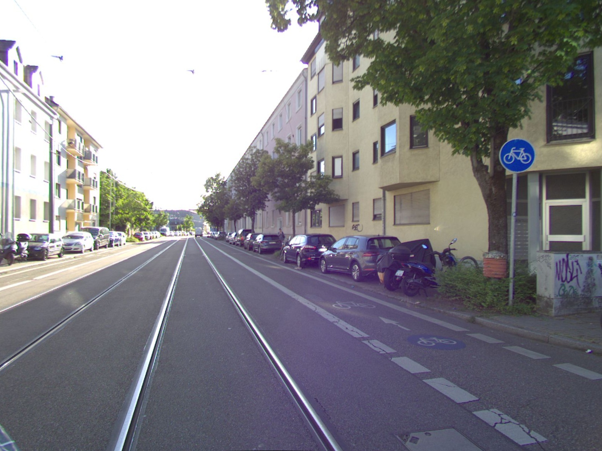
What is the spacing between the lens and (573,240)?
11.6 meters

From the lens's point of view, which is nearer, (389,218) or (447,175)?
(447,175)

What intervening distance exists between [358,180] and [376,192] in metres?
2.07

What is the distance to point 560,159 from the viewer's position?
976cm

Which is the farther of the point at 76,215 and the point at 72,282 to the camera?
the point at 76,215

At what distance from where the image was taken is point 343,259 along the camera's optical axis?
499 inches

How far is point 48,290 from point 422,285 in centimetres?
953

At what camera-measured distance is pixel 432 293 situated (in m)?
9.68

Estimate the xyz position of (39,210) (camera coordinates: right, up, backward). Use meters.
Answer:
(-19.76, 1.11, -26.99)

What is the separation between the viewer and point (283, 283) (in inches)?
453

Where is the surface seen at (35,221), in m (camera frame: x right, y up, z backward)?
(-19.56, 0.31, -26.34)

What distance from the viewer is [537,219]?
33.8ft

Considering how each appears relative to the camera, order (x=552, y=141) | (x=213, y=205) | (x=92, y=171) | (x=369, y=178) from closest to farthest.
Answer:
(x=552, y=141)
(x=369, y=178)
(x=92, y=171)
(x=213, y=205)

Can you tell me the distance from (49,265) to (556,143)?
70.9 feet

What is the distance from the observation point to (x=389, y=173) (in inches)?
596

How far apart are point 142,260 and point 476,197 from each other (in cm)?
1698

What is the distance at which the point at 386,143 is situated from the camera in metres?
17.0

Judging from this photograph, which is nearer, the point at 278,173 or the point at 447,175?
the point at 447,175

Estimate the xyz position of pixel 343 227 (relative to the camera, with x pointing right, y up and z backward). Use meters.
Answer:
(2.44, -0.11, -21.87)

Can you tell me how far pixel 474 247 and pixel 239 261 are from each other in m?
12.1

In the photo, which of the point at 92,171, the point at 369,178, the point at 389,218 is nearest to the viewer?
the point at 389,218

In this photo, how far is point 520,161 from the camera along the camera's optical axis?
6935 mm

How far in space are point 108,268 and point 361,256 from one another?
1090 cm
